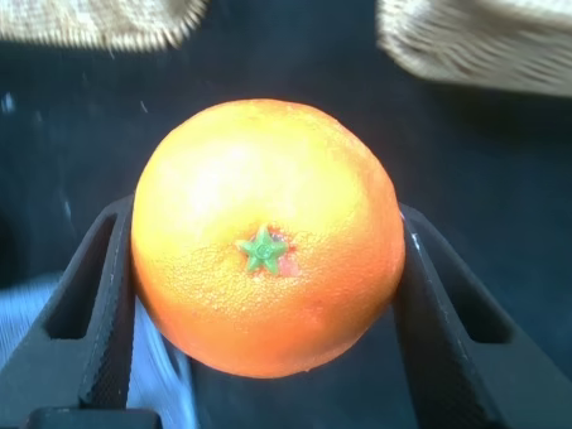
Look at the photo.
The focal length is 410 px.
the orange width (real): 6.9 cm
